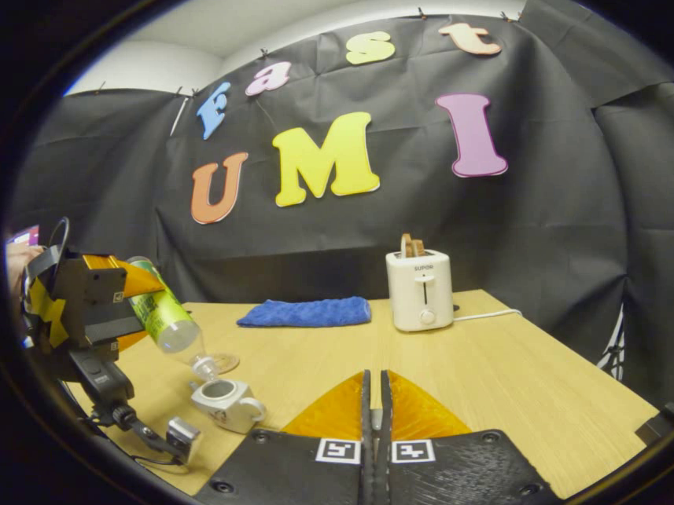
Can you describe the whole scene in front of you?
I see a light wooden table with a toaster holding bread, a folded cloth and a white mug, in front of black sheeting decorated with colourful letters. On the left, another gripper is tilting a bottle with a green label over the mug. My own gripper's fingers are at the bottom of the view, close together.

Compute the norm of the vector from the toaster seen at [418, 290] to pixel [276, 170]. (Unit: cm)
About 66.2cm

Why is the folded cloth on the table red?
The folded cloth on the table is actually blue, not red.

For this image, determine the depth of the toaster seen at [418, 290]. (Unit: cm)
About 44.9cm

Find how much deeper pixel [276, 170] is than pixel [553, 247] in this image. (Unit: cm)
About 32.8cm

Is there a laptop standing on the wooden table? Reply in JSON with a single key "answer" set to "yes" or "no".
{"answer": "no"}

